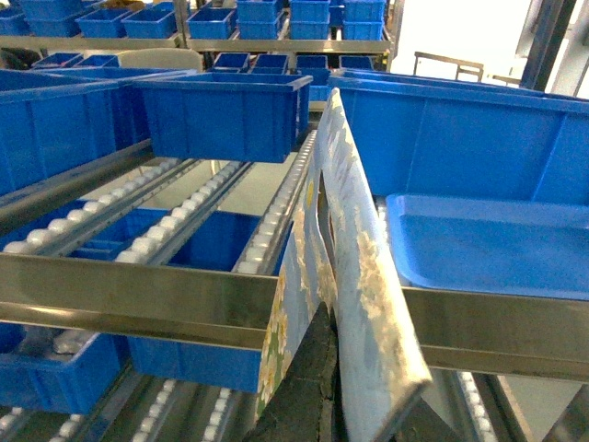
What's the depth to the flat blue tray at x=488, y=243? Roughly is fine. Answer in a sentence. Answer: In this image, the depth of the flat blue tray at x=488, y=243 is roughly 49 cm.
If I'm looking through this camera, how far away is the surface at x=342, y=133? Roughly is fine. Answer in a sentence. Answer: From the lens, the surface at x=342, y=133 is about 13 cm away.
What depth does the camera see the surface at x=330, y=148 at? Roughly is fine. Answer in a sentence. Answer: The surface at x=330, y=148 sits 14 cm from the camera.
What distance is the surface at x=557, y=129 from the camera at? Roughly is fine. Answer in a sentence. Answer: The distance between the lens and the surface at x=557, y=129 is 48 cm.
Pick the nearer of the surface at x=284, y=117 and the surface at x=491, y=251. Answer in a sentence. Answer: Of the surface at x=284, y=117 and the surface at x=491, y=251, nearest the camera position is the surface at x=491, y=251.
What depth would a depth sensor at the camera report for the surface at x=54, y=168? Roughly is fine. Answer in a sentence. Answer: The surface at x=54, y=168 sits 65 cm from the camera.
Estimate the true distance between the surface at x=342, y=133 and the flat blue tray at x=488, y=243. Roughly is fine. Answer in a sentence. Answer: The vector from the surface at x=342, y=133 to the flat blue tray at x=488, y=243 has a length of 43 cm.
